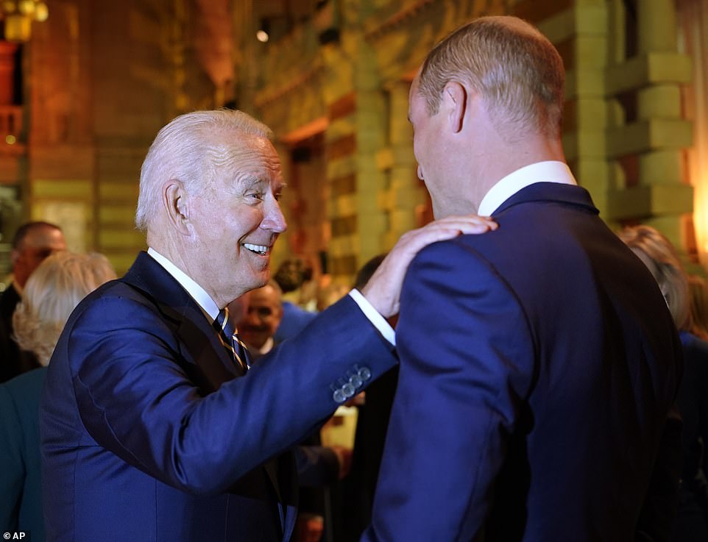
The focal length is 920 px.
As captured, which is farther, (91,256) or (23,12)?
(23,12)

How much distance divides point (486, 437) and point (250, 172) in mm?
1014

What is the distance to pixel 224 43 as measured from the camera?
18047 millimetres

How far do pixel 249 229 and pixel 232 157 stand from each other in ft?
0.55

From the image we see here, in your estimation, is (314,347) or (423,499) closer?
(423,499)

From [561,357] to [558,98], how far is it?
47 centimetres

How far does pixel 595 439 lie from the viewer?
4.81ft

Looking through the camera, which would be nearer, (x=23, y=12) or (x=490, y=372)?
(x=490, y=372)

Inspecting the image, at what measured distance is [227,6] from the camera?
17.1 m

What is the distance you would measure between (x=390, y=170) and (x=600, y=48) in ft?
13.3

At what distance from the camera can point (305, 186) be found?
593 inches

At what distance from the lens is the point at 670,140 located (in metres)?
5.97

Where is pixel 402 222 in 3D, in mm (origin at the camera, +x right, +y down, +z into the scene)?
(507, -511, 9727)

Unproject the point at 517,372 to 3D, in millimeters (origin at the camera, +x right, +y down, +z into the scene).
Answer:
(238, 148, 1346)

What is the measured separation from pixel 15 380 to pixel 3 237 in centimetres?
1559

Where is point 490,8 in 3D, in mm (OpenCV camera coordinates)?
(1087, -2091, 7359)

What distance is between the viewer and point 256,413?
62.2 inches

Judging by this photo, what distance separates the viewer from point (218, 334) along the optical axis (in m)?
2.12

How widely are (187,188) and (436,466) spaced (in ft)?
3.36

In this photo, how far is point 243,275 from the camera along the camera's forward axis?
7.04ft

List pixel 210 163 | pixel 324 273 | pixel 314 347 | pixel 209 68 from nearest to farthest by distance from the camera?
pixel 314 347
pixel 210 163
pixel 324 273
pixel 209 68

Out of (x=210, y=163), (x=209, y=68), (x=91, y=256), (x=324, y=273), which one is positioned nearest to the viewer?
(x=210, y=163)

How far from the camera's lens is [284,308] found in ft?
21.6
